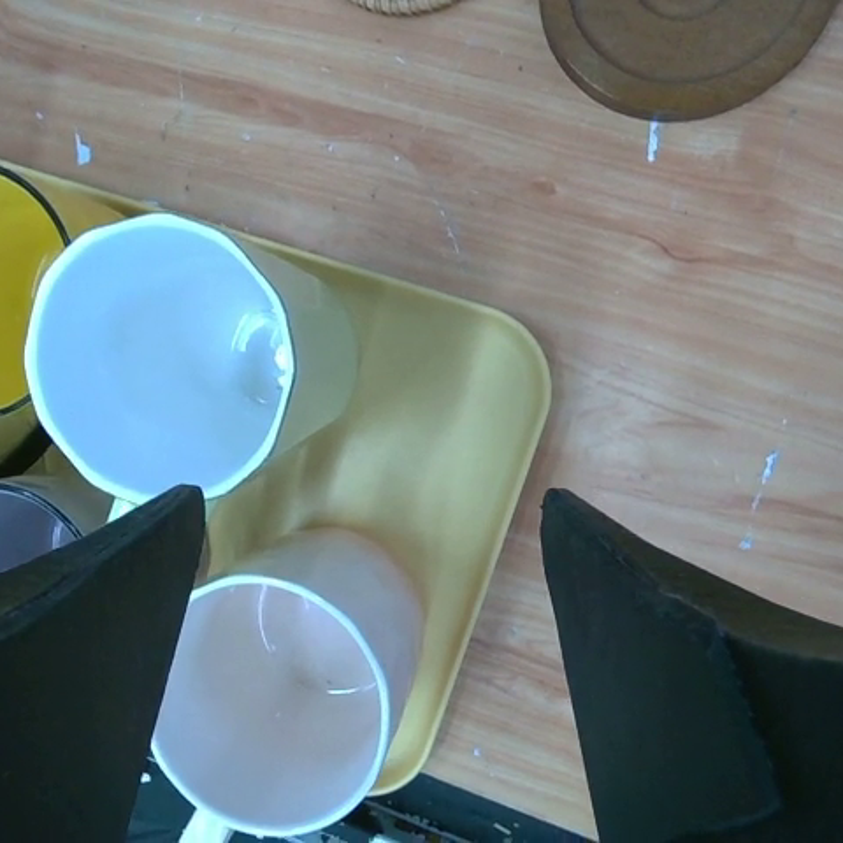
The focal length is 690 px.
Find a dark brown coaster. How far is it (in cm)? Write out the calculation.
Pixel: (655, 60)
Edges: (559, 60), (799, 60)
Size in the image = 799 - 559 = 240 px
Physical size ≈ 8.7 cm
Depth = focal length * physical size / size in the image = 690 * 8.7 / 240 = 25.0 cm
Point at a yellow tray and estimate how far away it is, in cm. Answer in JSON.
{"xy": [422, 466], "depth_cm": 29.4}
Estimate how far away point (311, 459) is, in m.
0.303
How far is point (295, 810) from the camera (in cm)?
21.6
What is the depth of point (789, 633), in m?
0.073
